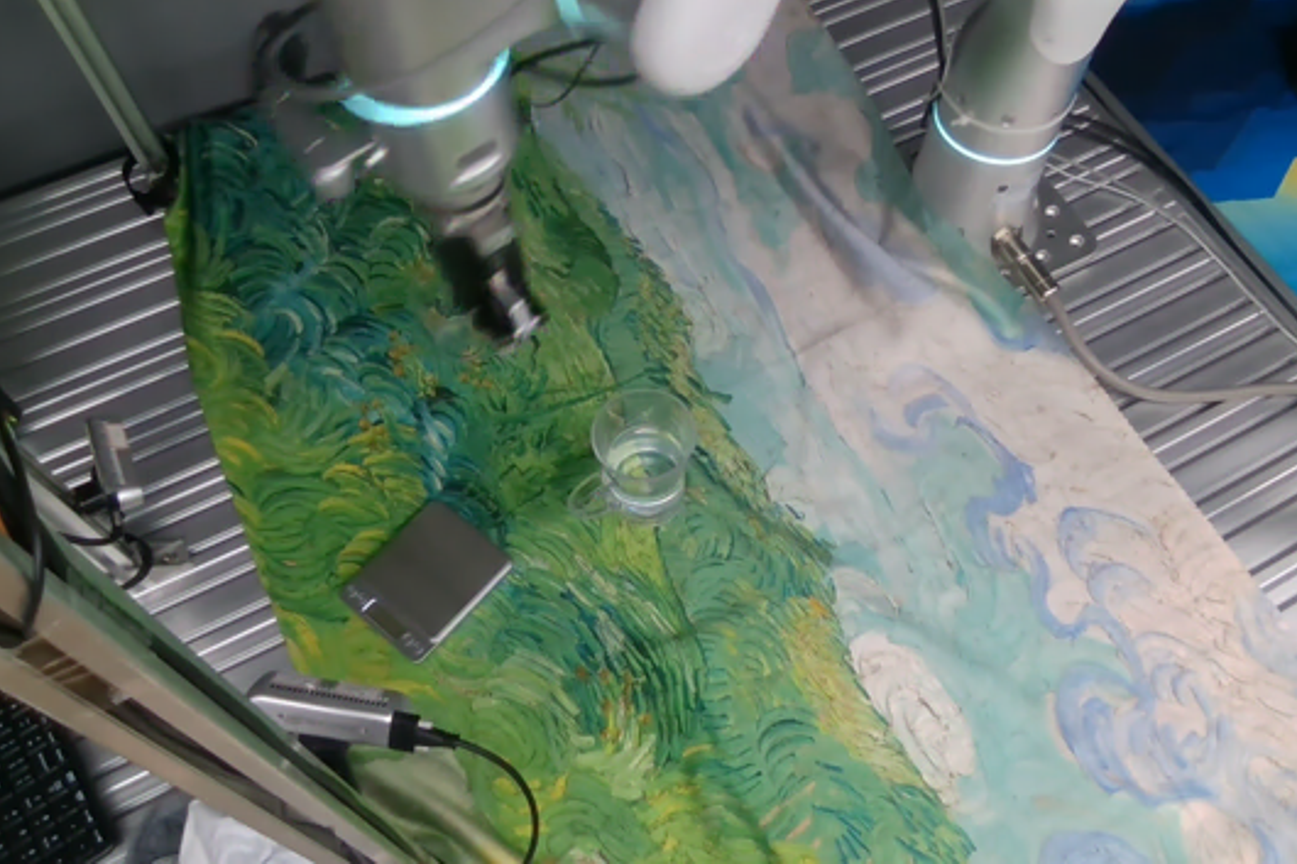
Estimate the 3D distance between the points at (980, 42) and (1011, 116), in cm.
7.6
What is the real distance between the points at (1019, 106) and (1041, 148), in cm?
7.7
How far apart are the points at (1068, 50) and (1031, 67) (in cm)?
3.2
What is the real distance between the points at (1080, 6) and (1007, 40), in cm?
7.5
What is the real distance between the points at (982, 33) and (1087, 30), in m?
0.088
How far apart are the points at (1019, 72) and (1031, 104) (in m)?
0.041
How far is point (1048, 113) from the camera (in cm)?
103.1
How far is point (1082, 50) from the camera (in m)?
0.973
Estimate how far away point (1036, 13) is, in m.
0.916
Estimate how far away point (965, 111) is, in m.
1.048
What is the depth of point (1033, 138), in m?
1.057
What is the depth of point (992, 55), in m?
0.984
